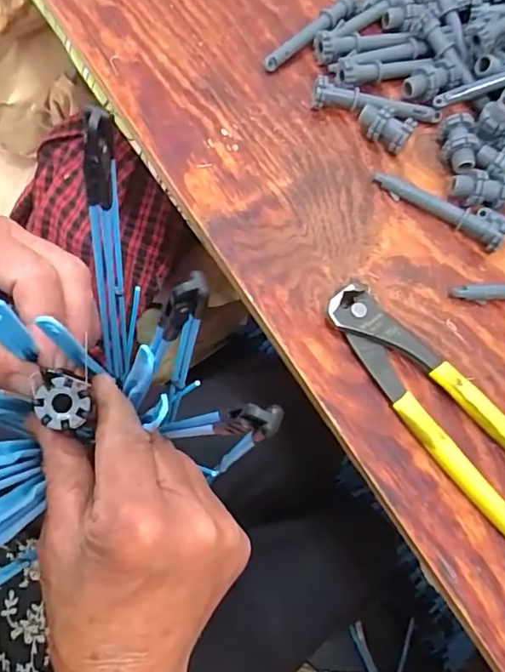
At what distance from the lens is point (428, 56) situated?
417mm

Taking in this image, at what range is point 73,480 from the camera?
0.23m

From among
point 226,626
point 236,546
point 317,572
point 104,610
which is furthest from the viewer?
point 317,572

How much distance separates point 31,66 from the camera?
0.75 meters

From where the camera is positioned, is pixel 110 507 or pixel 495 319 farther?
pixel 495 319

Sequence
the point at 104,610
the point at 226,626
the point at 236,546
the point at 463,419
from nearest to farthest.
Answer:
the point at 104,610, the point at 236,546, the point at 463,419, the point at 226,626

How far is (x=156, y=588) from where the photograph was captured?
7.77 inches

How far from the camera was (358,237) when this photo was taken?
0.36 metres

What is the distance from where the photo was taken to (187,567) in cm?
20.3

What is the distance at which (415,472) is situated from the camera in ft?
1.00

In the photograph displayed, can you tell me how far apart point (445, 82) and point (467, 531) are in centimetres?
31.7

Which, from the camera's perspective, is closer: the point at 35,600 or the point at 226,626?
the point at 35,600

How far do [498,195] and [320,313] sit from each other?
0.500 ft

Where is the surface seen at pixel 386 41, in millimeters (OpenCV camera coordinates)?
(104, -229, 416)

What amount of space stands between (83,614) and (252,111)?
337 mm

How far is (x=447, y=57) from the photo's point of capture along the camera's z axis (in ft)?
1.31

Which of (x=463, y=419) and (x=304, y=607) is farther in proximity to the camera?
(x=304, y=607)

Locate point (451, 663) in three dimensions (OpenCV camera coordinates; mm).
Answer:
(332, 546, 874)

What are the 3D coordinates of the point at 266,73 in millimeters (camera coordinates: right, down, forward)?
(11, -198, 402)

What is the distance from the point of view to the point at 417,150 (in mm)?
397

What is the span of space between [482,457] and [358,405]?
80mm

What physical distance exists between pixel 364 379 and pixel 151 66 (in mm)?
278

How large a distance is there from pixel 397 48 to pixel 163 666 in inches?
17.19
